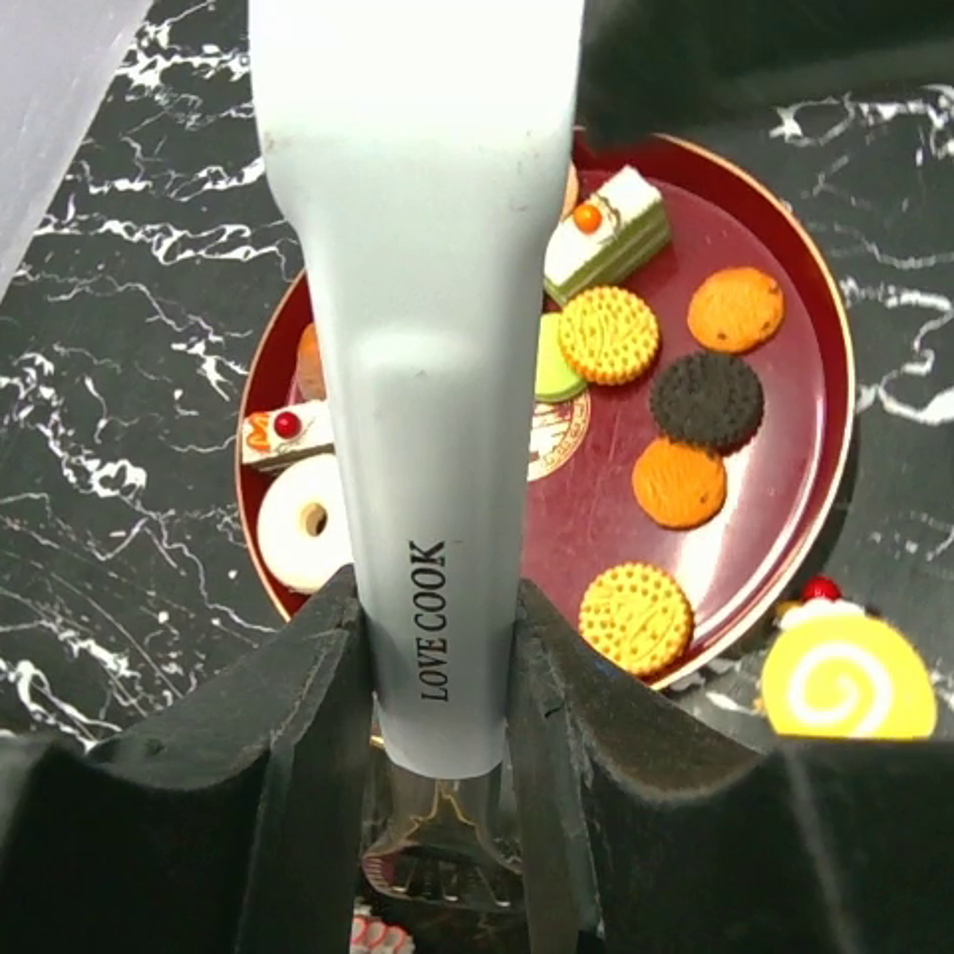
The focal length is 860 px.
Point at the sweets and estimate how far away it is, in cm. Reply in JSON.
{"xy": [708, 398], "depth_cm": 38.8}
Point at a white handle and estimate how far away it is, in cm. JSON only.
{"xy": [418, 299], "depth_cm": 7.4}
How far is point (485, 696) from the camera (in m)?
0.126
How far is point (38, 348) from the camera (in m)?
0.583
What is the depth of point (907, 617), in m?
0.343
